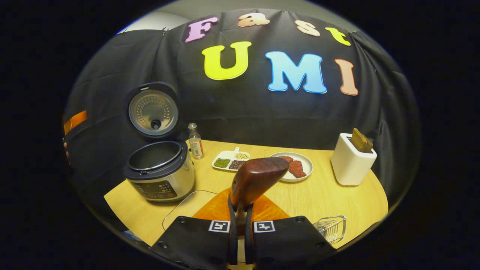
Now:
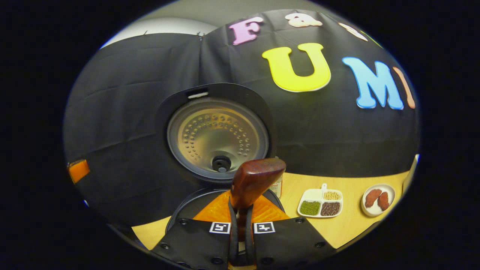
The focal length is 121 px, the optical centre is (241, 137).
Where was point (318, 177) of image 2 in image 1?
[233, 143]
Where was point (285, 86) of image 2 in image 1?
[212, 76]
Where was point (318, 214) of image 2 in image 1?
[227, 167]
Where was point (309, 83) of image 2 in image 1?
[229, 73]
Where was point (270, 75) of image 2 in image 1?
[203, 68]
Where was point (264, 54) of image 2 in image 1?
[203, 51]
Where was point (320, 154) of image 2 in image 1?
[238, 127]
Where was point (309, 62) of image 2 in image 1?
[234, 57]
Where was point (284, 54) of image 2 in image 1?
[217, 51]
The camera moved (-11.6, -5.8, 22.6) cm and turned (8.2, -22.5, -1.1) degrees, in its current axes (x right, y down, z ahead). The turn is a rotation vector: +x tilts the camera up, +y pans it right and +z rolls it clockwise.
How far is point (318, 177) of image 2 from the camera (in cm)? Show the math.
Same point in image 1: (233, 143)
Lens distortion: too large to triangulate
Depth by eye ≈ 45.7 cm
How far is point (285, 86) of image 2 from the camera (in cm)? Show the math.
Same point in image 1: (212, 76)
Lens distortion: too large to triangulate
Depth by eye ≈ 52.9 cm
